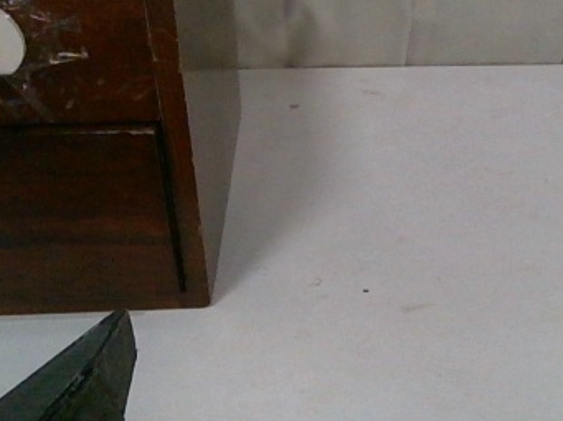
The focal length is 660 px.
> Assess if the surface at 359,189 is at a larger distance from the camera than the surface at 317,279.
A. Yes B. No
A.
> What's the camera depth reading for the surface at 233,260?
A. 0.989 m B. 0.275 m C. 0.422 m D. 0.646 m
C.
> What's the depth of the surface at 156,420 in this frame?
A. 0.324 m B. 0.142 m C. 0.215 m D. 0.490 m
A.
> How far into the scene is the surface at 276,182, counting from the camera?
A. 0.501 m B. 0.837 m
A.
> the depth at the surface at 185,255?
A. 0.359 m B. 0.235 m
A.
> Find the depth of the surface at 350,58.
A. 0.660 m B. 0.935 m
A.
